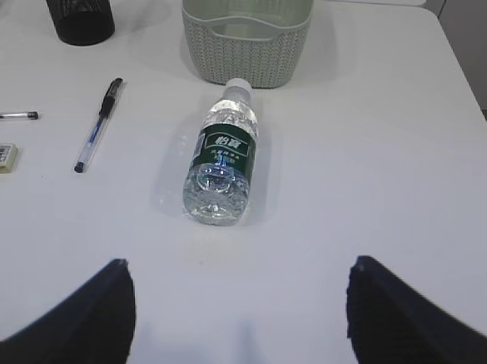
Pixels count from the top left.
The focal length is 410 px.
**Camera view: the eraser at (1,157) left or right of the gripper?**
Left.

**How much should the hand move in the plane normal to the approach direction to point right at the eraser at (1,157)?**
Left 23.5 cm, down 7.5 cm.

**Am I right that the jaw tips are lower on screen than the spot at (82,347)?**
Nope.

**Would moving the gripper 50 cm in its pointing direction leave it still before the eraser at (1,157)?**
Nope.

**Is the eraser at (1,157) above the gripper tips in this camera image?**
Yep.

